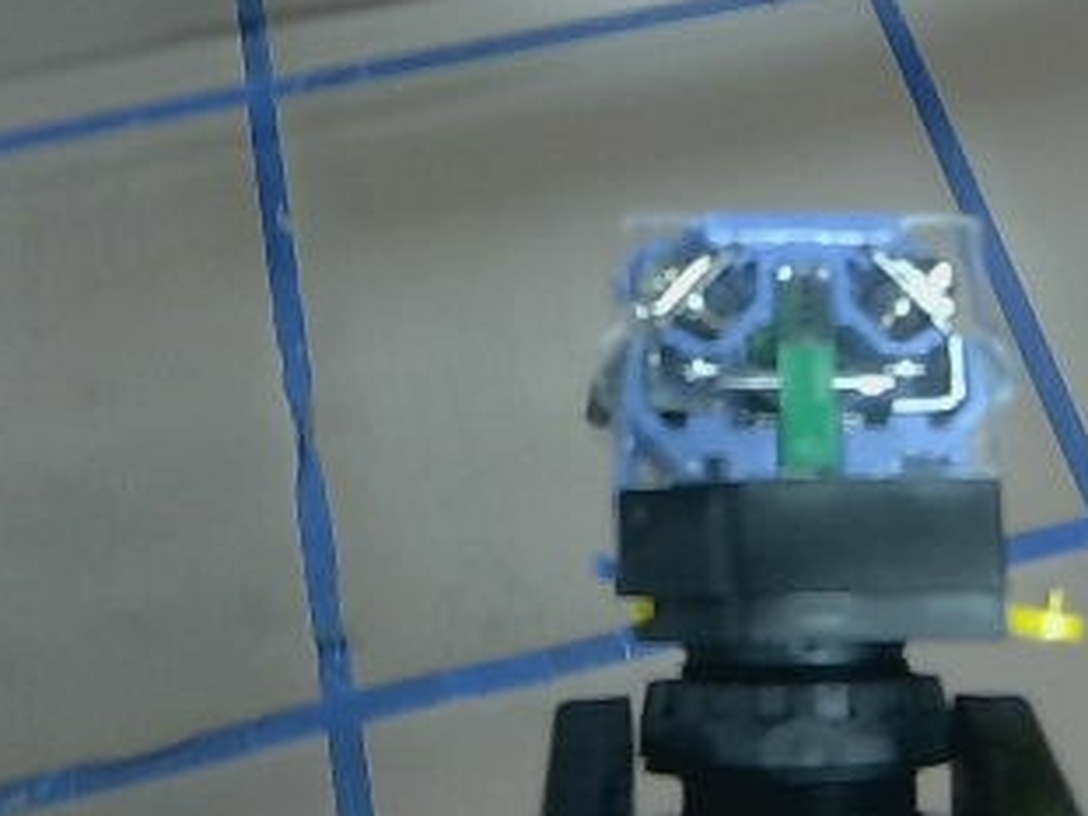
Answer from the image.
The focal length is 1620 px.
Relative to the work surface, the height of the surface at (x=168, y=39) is 0mm.
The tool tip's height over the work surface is 309mm.
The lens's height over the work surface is 474mm.
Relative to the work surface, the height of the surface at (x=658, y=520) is 340mm.
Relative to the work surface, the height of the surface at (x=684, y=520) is 342mm.
